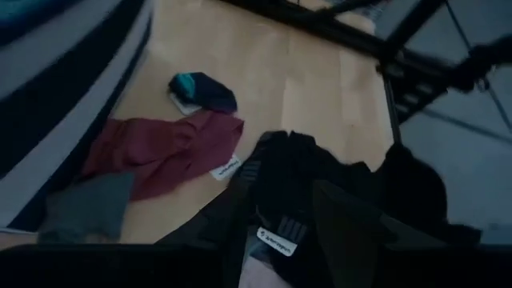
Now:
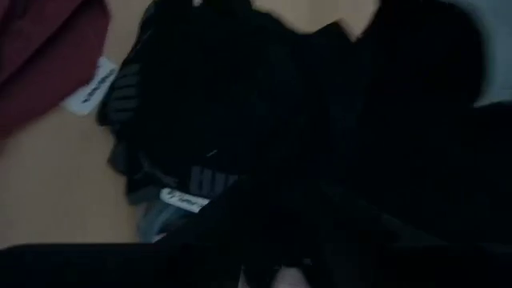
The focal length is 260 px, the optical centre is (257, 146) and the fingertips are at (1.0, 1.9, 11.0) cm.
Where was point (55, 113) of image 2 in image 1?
[206, 176]
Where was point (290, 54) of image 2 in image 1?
[340, 173]
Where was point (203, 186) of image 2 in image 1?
[285, 229]
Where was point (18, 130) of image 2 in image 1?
[187, 181]
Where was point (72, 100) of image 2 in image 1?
[214, 172]
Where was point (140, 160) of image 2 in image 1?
[255, 208]
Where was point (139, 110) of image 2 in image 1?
[257, 182]
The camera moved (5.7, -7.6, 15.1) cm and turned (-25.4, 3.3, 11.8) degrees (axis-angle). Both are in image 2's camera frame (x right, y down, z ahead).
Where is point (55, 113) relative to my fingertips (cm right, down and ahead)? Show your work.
In image 1: (206, 176)
Lens distortion: small
With the camera's turn undone = (206, 176) rotated by (25.4, -3.3, -11.8) degrees = (183, 70)
Disparity in x = 183 - 55 = 128 px
Pixels from centre = 183 - 257 = -74 px
Depth = (focal length * move right - pixels from centre * move ahead) / disparity = (260 * 5.7 - (-74) * 15.1) / 128 = (1482 - (-1117.4)) / 128 = 2599.4 / 128 = 20.3 cm
Right of the camera: about -16.0 cm
Down from the camera: about -2.6 cm
Offset = (right, down, depth) - fingertips = (-16.0, -2.6, 20.3) - (1.0, 1.9, 11.0) = (-17.0, -4.5, 9.3) cm
Between the fingers? no
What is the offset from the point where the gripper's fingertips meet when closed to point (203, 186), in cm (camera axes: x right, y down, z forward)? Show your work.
In image 1: (285, 229)
Lens distortion: small
With the camera's turn undone = (285, 229) rotated by (25.4, -3.3, -11.8) degrees = (273, 106)
Disparity in y = 106 - 186 = -80 px
Pixels from centre = 106 - 146 = -40 px
Depth = (focal length * move down - pixels from centre * move ahead) / disparity = (260 * (-7.6) - (-40) * 15.1) / (-80) = (-1976 - (-604)) / (-80) = -1372 / (-80) = 17.1 cm
Right of the camera = (x - centre x) * depth / focal length = (203 - 257) * 17.1 / 260 = -3.6 cm
Down from the camera = (y - centre y) * depth / focal length = (186 - 146) * 17.1 / 260 = 2.6 cm
Offset = (right, down, depth) - fingertips = (-3.6, 2.6, 17.1) - (1.0, 1.9, 11.0) = (-4.6, 0.7, 6.1) cm
Between the fingers? no
